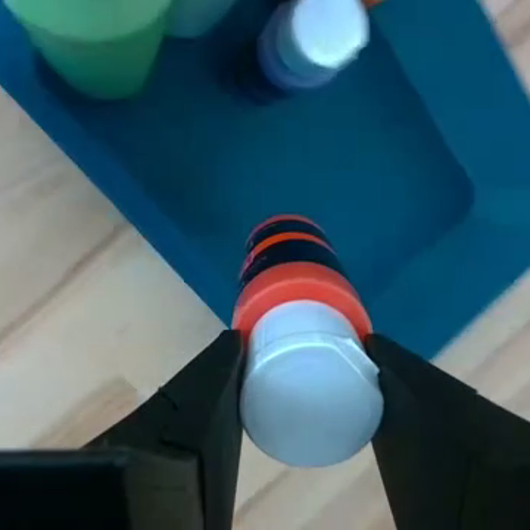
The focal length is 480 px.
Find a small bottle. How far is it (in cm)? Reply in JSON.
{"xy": [315, 36], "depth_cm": 16.3}
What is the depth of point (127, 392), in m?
0.28
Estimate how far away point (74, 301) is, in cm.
26.0
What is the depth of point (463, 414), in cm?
6.8
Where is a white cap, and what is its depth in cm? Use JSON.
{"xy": [311, 396], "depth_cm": 8.5}
